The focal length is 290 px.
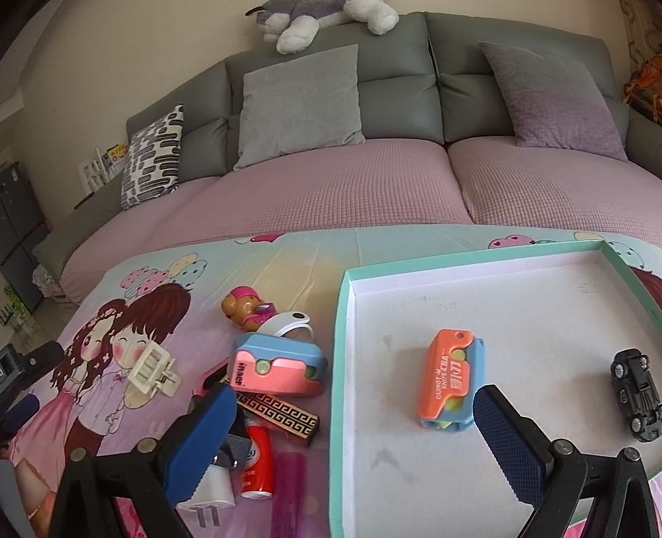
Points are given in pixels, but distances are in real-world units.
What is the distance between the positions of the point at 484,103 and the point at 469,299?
0.75m

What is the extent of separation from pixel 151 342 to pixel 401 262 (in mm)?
261

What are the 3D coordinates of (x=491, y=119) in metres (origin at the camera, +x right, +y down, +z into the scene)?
(0.455, -0.459, 0.660)

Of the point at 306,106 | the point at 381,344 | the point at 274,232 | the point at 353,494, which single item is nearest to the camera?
the point at 353,494

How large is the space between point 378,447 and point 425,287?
15.1cm

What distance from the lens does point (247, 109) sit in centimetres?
79.3

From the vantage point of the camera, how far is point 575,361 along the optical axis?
0.490 ft

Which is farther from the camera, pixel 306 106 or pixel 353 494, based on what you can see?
pixel 306 106

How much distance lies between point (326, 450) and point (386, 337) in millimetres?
100

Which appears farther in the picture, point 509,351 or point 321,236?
point 321,236

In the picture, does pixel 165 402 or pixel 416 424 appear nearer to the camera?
pixel 416 424

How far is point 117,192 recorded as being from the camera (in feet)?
3.67

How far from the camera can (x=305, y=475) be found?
15.1 centimetres

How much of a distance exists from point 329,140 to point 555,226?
60.0cm

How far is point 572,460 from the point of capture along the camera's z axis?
1.64 inches

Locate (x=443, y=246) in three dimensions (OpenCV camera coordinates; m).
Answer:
(0.123, -0.027, 0.299)

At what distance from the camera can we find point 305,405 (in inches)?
7.64

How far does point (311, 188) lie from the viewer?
532 millimetres

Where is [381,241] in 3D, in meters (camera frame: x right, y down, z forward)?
(0.059, -0.033, 0.331)

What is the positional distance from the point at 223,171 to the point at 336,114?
54.4 centimetres

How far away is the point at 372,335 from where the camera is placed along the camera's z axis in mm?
227

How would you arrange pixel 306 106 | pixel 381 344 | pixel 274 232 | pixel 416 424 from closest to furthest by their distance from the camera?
pixel 416 424 → pixel 381 344 → pixel 274 232 → pixel 306 106

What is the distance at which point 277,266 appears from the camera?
1.104ft
